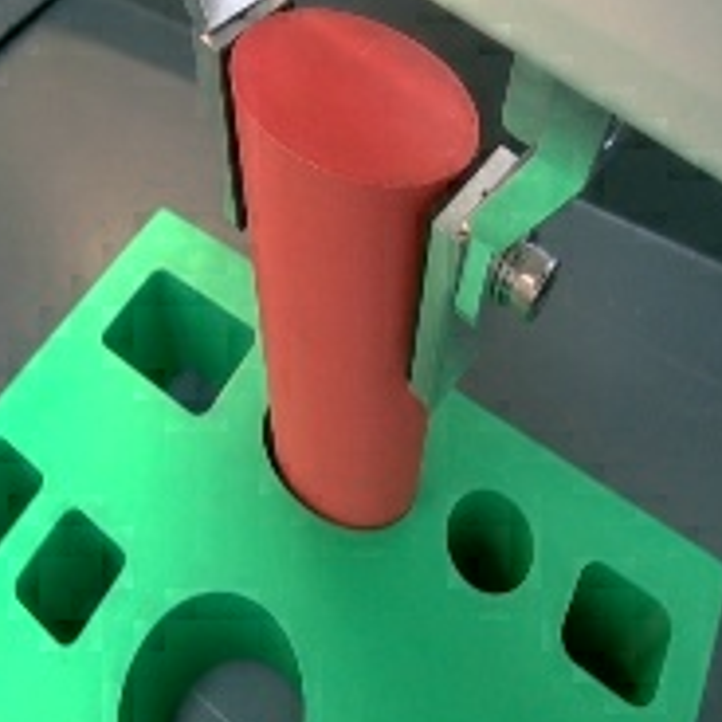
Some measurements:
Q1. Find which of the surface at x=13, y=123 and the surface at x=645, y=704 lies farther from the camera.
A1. surface at x=13, y=123

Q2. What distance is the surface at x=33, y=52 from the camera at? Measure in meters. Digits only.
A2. 0.40

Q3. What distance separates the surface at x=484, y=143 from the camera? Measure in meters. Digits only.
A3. 0.35

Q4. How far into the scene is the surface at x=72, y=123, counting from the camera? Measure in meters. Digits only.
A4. 0.36

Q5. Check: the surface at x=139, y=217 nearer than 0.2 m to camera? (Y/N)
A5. N

